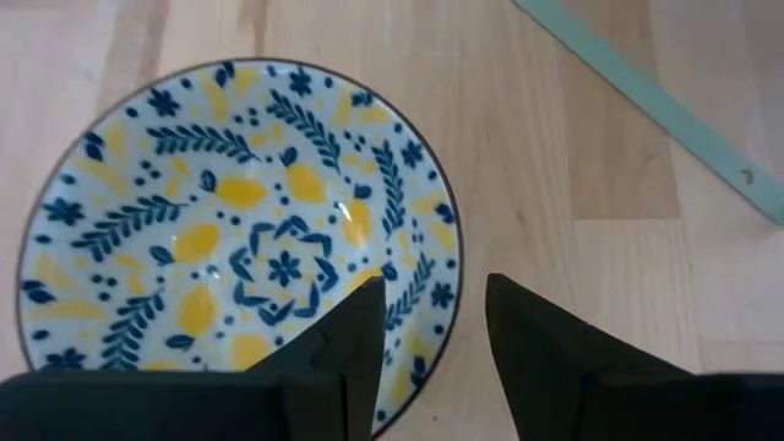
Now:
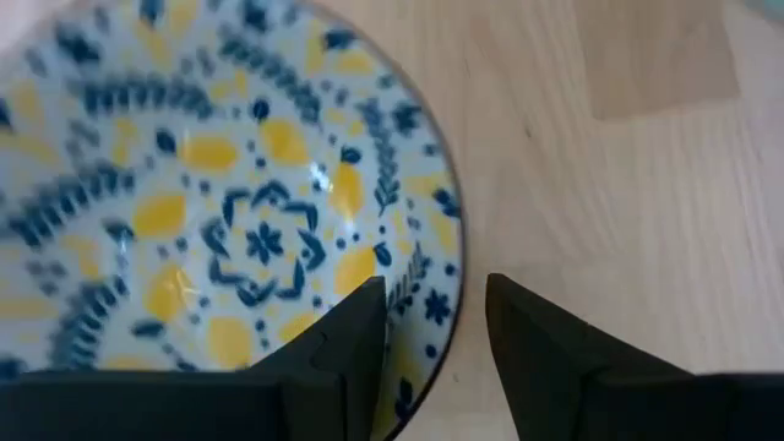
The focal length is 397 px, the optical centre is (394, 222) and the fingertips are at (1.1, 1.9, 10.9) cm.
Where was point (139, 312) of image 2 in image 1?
[172, 327]
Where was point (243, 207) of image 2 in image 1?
[267, 238]
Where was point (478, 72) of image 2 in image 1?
[486, 160]
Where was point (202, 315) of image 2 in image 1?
[227, 332]
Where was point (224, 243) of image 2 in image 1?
[249, 268]
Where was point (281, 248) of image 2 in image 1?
[299, 272]
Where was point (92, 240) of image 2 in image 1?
[140, 260]
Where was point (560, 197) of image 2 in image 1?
[540, 271]
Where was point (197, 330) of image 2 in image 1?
[222, 344]
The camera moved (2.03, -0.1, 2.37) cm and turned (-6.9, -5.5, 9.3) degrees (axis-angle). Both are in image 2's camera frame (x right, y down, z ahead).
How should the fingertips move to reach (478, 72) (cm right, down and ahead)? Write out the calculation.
Match in image 1: (486, 160)
Lens distortion: small
Without the rotation = (486, 160) rotated by (6.9, 5.5, -9.3) degrees = (514, 89)
Disparity in x = 514 - 478 = 36 px
Pixels from centre = 514 - 394 = 120 px
Depth = (focal length · move right - pixels from centre · move ahead) / disparity = (397 · 2.03 - 120 · 2.37) / 36 = (805.91 - 284.4) / 36 = 521.51 / 36 = 14.5 cm
Right of the camera = (x - centre x) · depth / focal length = (478 - 394) · 14.5 / 397 = 3.1 cm
Down from the camera = (y - centre y) · depth / focal length = (72 - 222) · 14.5 / 397 = -5.5 cm
Offset = (right, down, depth) - fingertips = (3.1, -5.5, 14.5) - (1.1, 1.9, 10.9) = (2.0, -7.4, 3.6) cm
Between the fingers? no
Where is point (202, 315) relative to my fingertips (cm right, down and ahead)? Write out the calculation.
Match in image 1: (227, 332)
Lens distortion: small
Without the rotation = (227, 332) rotated by (6.9, 5.5, -9.3) degrees = (289, 300)
Disparity in x = 289 - 202 = 87 px
Pixels from centre = 289 - 394 = -105 px
Depth = (focal length · move right - pixels from centre · move ahead) / disparity = (397 · 2.03 - (-105) · 2.37) / 87 = (805.91 - (-248.85)) / 87 = 1054.76 / 87 = 12.1 cm
Right of the camera = (x - centre x) · depth / focal length = (202 - 394) · 12.1 / 397 = -5.9 cm
Down from the camera = (y - centre y) · depth / focal length = (315 - 222) · 12.1 / 397 = 2.8 cm
Offset = (right, down, depth) - fingertips = (-5.9, 2.8, 12.1) - (1.1, 1.9, 10.9) = (-7.0, 0.9, 1.2) cm
Between the fingers? no
